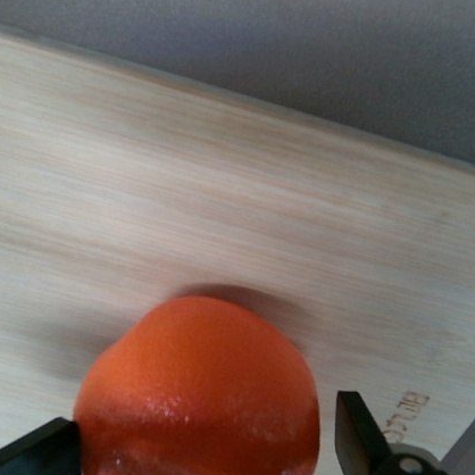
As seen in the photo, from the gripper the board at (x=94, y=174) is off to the left.
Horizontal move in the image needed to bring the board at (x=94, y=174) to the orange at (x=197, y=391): right.
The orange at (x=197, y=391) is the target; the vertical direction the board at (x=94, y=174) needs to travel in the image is down.
